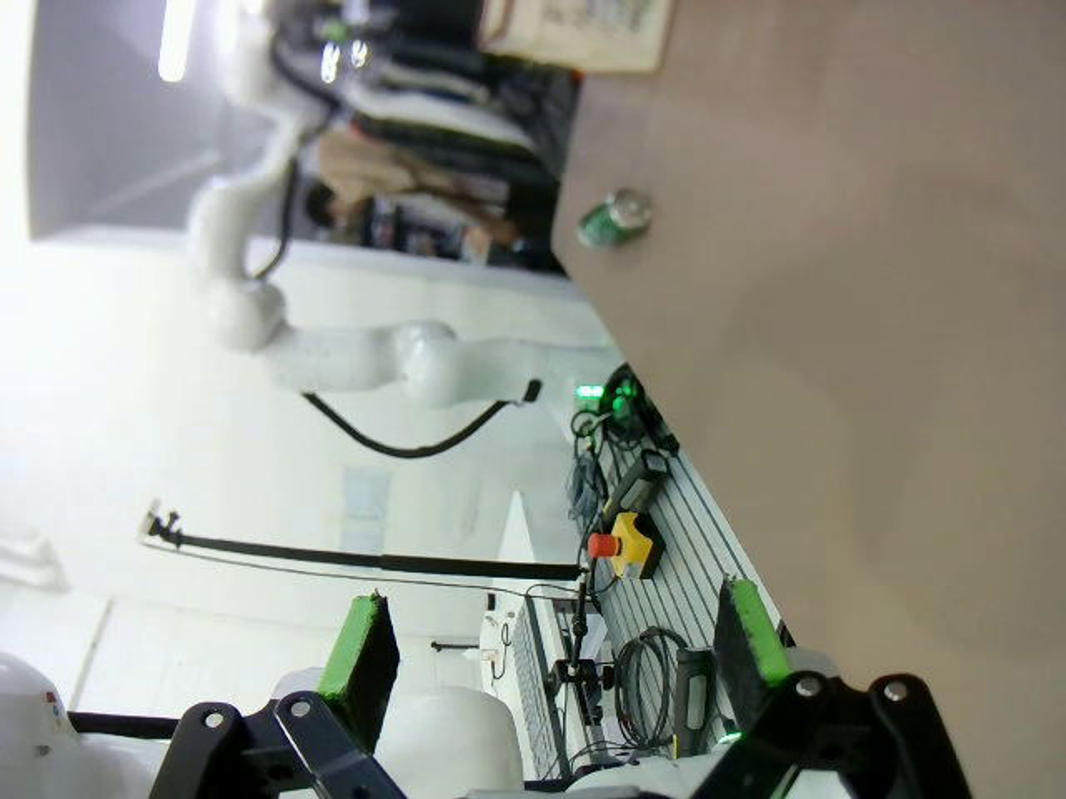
**Question:** What would you say the width of the can @ (620, 217) is? A rough figure will do. Use a full sentence.
**Answer:** The can @ (620, 217) measures 55 mm across.

**Question:** At what distance from the camera does the can @ (620, 217) appear? A rough figure will do. Use a full sentence.
**Answer:** Seen from the camera, the can @ (620, 217) lies at a depth of 693 mm.

